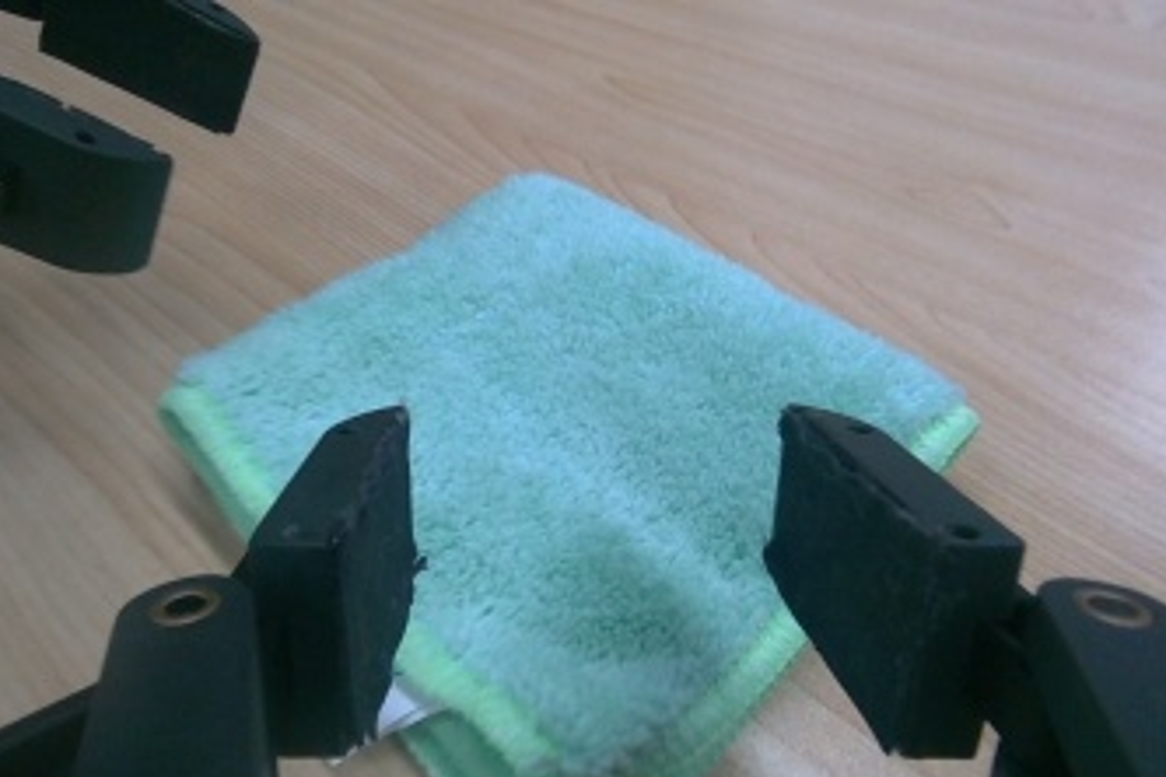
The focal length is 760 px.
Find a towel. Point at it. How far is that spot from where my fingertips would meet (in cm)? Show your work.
Where the fingertips would meet: at (591, 463), depth ≈ 11.2 cm
Towel: at (590, 358), depth ≈ 16.3 cm
Ahead = object depth - fingertip depth = 16.3 - 11.2 = 5.1 cm
Right of the fingertips ≈ 0.4 cm
Down from the fingertips ≈ -1.9 cm
Distance = √(ahead² + right² + down²) = √(5.1² + 0.4² + (-1.9)²) = 5.5 cm
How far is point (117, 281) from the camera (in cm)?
22.9
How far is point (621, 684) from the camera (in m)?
0.119
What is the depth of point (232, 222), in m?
0.247
